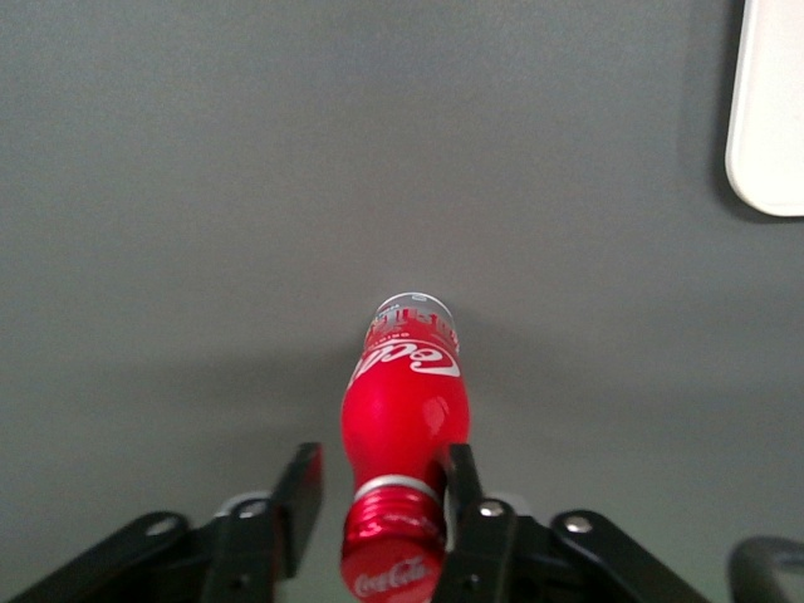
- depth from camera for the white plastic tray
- 25.9 cm
